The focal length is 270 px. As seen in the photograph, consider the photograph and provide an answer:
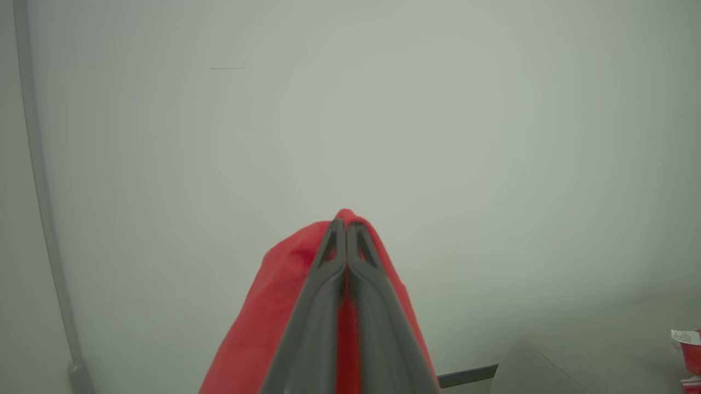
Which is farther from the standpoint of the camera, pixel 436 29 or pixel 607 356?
pixel 436 29

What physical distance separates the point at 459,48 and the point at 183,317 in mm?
966

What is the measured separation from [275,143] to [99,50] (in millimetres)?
389

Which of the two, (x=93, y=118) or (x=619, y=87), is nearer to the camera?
(x=93, y=118)

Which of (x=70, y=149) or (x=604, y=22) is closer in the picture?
(x=70, y=149)

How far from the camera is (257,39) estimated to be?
1.869 ft

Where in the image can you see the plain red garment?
(257, 328)

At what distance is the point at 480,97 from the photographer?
70.7 cm

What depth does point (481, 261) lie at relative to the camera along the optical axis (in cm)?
80.7

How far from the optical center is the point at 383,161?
2.253ft

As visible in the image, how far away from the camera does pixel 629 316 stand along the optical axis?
0.548 meters

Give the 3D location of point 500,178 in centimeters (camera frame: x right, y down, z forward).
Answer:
(43.5, -9.1, 77.2)

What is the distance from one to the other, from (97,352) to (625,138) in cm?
165.6

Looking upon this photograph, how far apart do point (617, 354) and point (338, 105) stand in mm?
736

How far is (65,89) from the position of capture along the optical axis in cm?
50.1

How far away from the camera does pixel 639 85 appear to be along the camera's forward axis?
82.3 centimetres

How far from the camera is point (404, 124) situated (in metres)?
0.680

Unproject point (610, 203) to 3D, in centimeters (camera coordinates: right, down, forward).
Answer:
(90.6, -2.3, 89.5)
